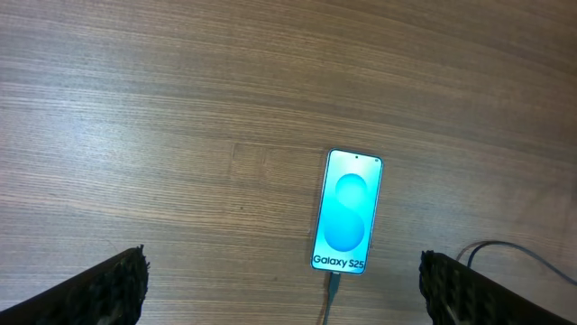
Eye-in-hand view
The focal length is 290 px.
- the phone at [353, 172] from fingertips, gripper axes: right: 0.08 m / down: 0.09 m / forward: 0.24 m
